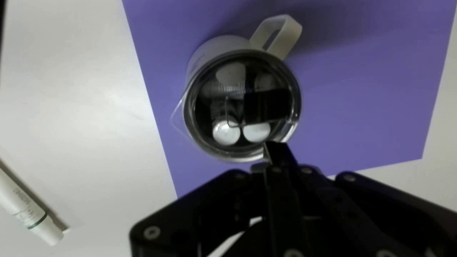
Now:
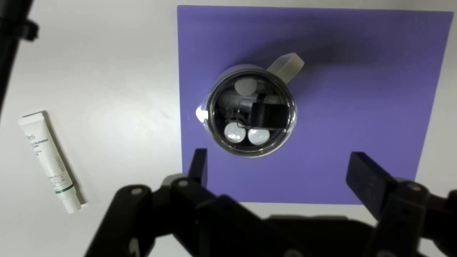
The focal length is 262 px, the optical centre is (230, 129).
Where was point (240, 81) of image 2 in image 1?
[223, 69]
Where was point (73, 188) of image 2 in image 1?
[48, 217]
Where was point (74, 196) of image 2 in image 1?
[52, 225]
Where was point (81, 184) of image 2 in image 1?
[56, 210]
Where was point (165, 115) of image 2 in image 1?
[135, 116]
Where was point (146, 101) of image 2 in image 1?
[108, 104]
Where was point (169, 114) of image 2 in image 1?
[140, 113]
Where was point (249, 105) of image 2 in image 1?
[239, 97]
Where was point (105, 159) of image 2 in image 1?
[77, 179]
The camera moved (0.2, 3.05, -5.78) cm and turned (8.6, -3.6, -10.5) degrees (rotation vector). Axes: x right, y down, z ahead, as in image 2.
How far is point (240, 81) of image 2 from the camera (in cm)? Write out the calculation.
Same point in image 1: (223, 69)
Lens distortion: small
With the camera's turn undone = (223, 69) rotated by (-8.6, 3.6, 10.5) degrees = (247, 110)
Parallax in y = 110 − 81 = 29 px
Pixels from centre = 110 − 129 = -19 px
Depth = (focal length × move down − pixels from centre × move ahead) ÷ parallax = (262 × 3.05 − (-19) × (-5.78)) ÷ 29 = (799.1 − 109.82) ÷ 29 = 689.28 ÷ 29 = 23.8 cm
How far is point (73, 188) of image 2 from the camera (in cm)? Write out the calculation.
Same point in image 1: (48, 217)
Lens distortion: small
With the camera's turn undone = (48, 217) rotated by (-8.6, 3.6, 10.5) degrees = (46, 224)
Parallax in y = 224 − 188 = 36 px
Pixels from centre = 224 − 129 = 95 px
Depth = (focal length × move down − pixels from centre × move ahead) ÷ parallax = (262 × 3.05 − 95 × (-5.78)) ÷ 36 = (799.1 − (-549.1)) ÷ 36 = 1348.2 ÷ 36 = 37.5 cm
